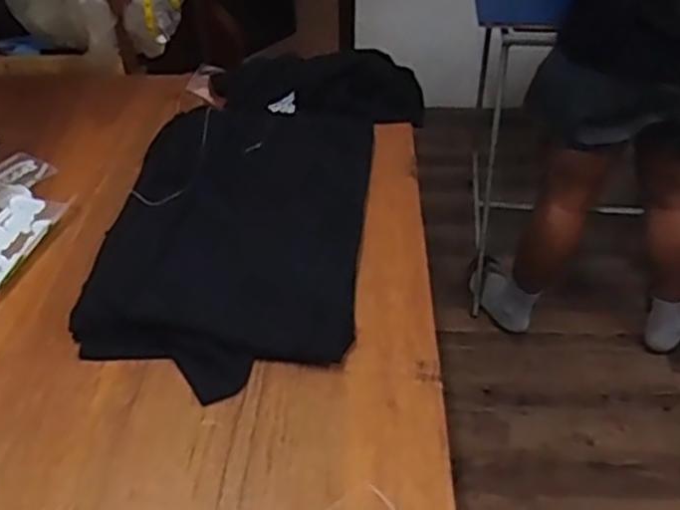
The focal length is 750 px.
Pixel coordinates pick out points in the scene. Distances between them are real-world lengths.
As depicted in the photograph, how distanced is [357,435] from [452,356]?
111.3 centimetres

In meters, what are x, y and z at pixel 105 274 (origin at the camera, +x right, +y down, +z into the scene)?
(-0.310, 0.026, 0.986)

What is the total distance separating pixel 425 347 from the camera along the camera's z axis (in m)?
1.017

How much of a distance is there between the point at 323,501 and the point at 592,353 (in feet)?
4.585

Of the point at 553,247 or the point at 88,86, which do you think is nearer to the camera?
the point at 88,86

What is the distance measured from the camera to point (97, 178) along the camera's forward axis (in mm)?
1270

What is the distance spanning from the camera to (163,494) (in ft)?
2.797

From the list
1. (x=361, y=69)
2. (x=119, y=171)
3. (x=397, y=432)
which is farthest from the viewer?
(x=361, y=69)

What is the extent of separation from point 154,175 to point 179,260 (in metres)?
0.204

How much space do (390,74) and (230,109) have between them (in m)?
0.329

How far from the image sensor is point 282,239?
119.7cm

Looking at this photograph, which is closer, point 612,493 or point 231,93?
point 231,93

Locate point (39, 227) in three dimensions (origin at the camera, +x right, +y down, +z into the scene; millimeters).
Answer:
(-480, -44, 1193)

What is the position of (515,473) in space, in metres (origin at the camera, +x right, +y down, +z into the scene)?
(0.408, 0.509, 1.755)

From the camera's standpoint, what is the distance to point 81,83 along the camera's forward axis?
1538 mm

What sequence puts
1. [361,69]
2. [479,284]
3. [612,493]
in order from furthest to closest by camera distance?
[479,284], [612,493], [361,69]

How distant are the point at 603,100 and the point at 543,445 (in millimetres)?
825

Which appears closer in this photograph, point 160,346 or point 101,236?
point 160,346

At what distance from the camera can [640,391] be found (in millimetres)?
1979

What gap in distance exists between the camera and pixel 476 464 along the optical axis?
1763mm

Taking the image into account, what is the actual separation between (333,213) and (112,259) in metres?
0.389

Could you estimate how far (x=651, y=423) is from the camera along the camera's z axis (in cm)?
188.9

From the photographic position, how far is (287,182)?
4.187 ft
